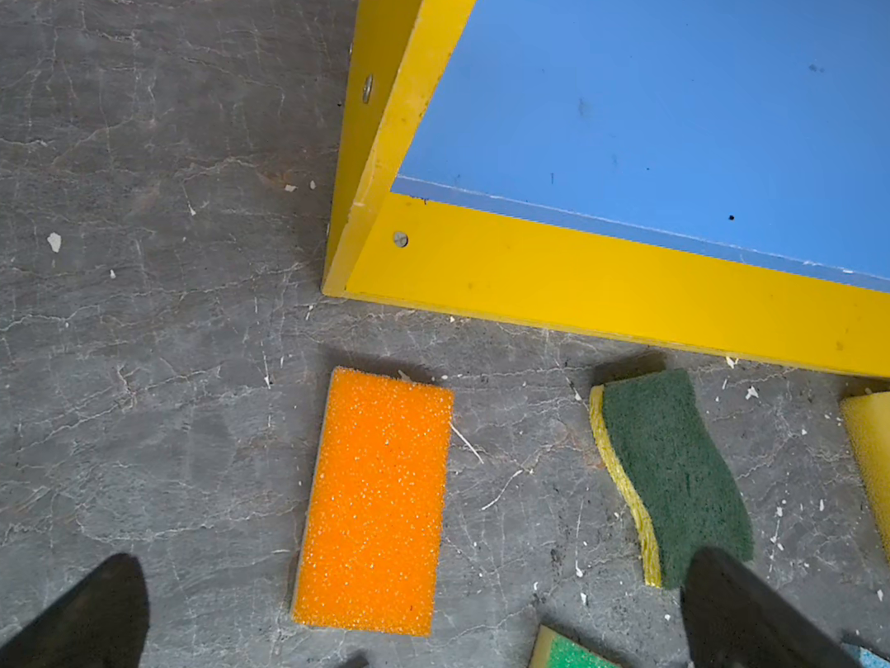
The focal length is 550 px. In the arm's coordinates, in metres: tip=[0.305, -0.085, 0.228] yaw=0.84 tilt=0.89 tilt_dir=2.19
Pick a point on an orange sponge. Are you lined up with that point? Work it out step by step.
Orange sponge: at (371, 537)
Going straight down, the gripper lands at: (312, 547)
Error right in the picture ≈ 0.029 m
Error up in the picture ≈ 0.003 m
Picture right, in the arm's axes = (cos(yaw), sin(yaw)) = (cos(0.84), sin(0.84)) = (0.667, 0.745)
Picture up, in the arm's axes = (-sin(yaw), cos(yaw)) = (-0.745, 0.667)
Move = error right · picture right + error up · picture up = 0.029 · (0.667, 0.745) + 0.003 · (-0.745, 0.667) = (0.017, 0.024) m
Target = tip + move = (0.305, -0.085) + (0.017, 0.024) = (0.322, -0.061) m
Length of the move = √(0.017² + 0.024²) = 0.029 m
Lined up (within 0.02 m)? 0.029 ≥ 0.02, so no
